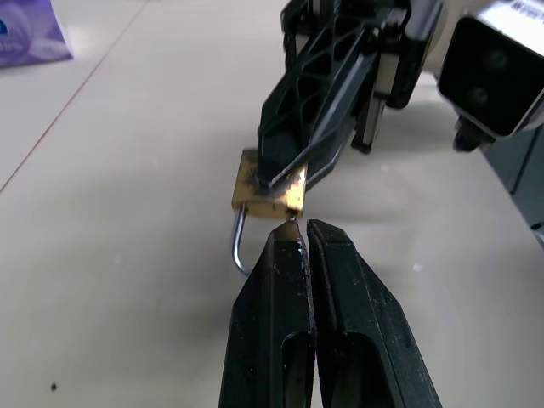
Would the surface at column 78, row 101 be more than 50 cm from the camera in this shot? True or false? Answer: false
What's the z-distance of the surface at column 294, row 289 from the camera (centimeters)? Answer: Looks like 6.6 cm.
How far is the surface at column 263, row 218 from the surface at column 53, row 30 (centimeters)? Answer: It comes to 38.4 cm.
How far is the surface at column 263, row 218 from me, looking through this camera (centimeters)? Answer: I'd estimate 11.3 cm.
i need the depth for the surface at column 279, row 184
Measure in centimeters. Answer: 10.9 cm or so.
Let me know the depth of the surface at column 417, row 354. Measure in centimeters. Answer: 5.9 cm, roughly.
